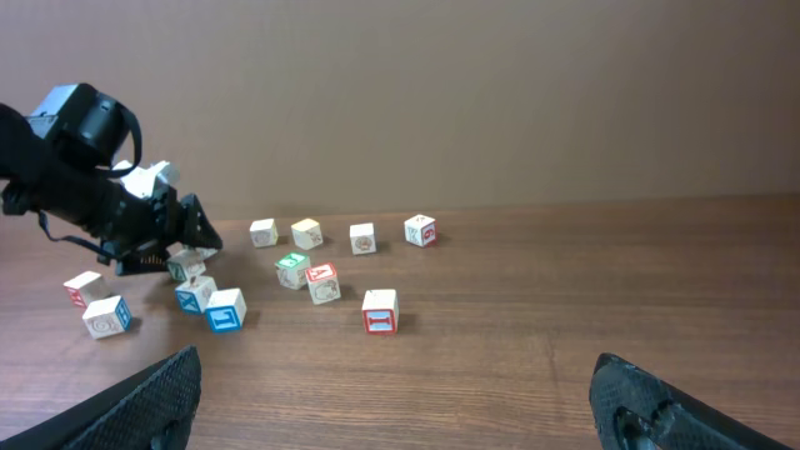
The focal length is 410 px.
From the end effector fingertips to the green-faced cube at pixel (293, 264) it is 38.5 centimetres.
Relative to the jaws, the side-to-side position of the red-faced cube at pixel (420, 225) is 2.8 centimetres right.
The axial distance from the jaws to the red-faced cube at pixel (420, 225) is 40.0 centimetres.
